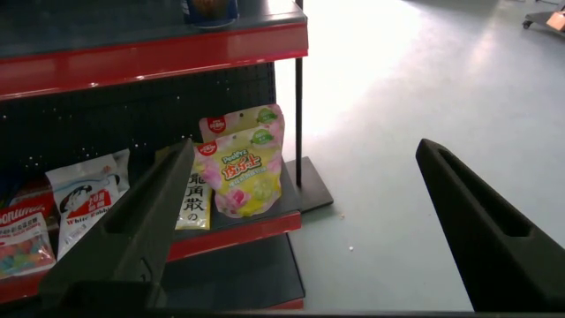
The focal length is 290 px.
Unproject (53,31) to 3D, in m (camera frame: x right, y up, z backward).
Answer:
(-0.274, 0.154, -0.350)

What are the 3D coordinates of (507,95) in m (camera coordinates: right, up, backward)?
(1.491, 0.416, -1.920)

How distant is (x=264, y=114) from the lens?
607mm

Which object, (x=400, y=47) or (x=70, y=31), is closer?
(x=70, y=31)

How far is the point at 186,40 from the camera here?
330 millimetres

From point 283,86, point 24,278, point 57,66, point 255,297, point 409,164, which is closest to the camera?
point 57,66

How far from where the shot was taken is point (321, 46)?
90.14 inches

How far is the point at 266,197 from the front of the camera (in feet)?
2.143

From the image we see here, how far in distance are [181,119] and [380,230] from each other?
954mm

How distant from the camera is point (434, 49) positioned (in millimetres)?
2264

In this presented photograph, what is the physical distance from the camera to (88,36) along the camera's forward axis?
33.3 cm

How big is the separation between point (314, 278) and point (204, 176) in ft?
2.546

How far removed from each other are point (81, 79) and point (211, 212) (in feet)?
1.332

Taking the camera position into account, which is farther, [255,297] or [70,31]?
[255,297]

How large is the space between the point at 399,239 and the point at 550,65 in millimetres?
1990

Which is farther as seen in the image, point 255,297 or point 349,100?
point 349,100

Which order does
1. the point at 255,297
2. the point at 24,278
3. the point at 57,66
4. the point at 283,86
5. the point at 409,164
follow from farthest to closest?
the point at 283,86 > the point at 409,164 > the point at 255,297 > the point at 24,278 > the point at 57,66

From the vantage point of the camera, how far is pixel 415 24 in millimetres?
2519

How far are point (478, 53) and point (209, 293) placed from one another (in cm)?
249.0

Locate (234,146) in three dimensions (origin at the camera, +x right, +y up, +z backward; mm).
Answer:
(-89, 24, -557)

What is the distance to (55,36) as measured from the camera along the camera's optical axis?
337 mm

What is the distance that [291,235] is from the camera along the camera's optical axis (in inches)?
49.42

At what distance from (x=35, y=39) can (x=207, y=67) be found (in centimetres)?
19.5
